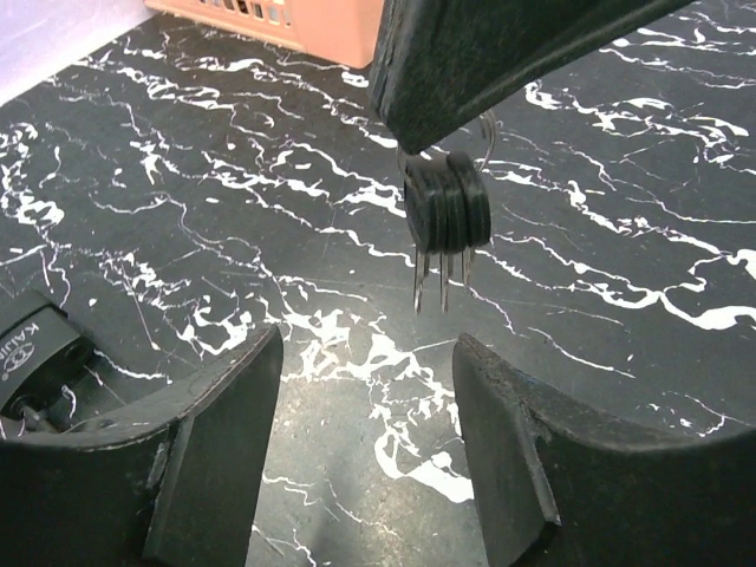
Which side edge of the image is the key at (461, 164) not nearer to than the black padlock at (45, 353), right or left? left
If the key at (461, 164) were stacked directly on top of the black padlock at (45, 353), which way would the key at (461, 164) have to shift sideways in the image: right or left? left
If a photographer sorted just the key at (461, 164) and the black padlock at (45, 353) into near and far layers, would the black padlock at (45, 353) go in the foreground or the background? the background
